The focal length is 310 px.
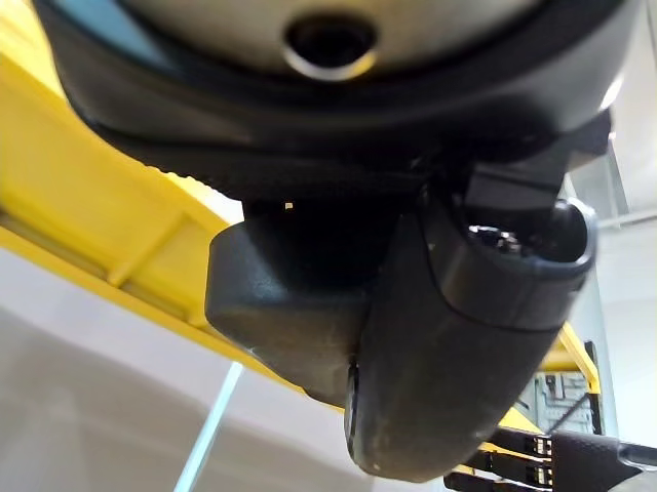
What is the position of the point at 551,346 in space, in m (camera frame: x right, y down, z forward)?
(0.042, 0.018, 0.063)

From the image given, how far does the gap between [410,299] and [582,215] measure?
3.6 cm

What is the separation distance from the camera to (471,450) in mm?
84

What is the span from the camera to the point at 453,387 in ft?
0.224

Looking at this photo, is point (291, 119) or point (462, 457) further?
point (462, 457)

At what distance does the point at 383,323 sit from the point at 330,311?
0.53 inches

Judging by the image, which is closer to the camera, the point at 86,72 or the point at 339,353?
the point at 86,72

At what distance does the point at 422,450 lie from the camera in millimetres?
83

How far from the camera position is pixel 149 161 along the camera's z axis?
6.4 centimetres

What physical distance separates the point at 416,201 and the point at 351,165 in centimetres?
1.6

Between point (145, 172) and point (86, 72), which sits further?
point (145, 172)

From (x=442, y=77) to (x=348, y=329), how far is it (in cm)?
6.0

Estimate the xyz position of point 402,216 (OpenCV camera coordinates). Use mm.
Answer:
(14, -9, 71)

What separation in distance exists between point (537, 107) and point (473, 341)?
0.043m

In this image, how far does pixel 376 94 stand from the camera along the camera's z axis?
0.052 metres

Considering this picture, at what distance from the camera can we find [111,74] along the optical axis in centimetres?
4.9

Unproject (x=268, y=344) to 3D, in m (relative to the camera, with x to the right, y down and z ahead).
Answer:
(-0.021, 0.025, 0.088)

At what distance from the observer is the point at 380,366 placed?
78mm

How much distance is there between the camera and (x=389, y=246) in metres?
0.076

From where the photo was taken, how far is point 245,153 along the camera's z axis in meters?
0.060

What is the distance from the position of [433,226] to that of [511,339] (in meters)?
0.026
